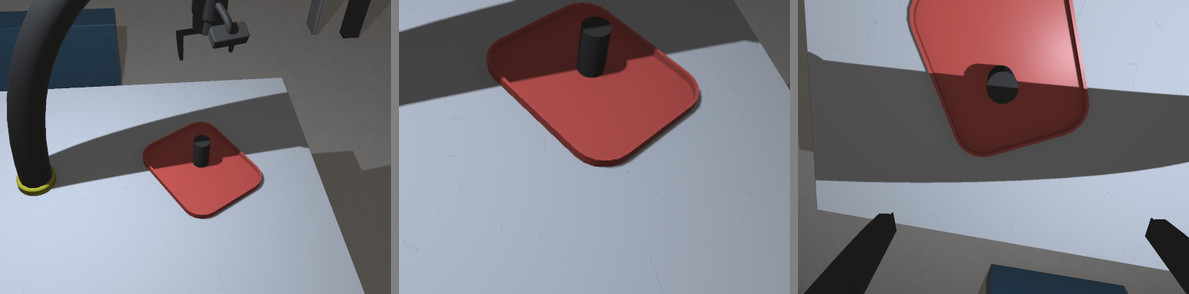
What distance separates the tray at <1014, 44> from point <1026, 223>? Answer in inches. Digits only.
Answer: 13.1
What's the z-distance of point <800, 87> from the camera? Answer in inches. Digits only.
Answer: 45.0
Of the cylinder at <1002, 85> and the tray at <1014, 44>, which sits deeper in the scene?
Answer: tray
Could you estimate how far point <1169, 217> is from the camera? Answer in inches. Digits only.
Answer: 19.6
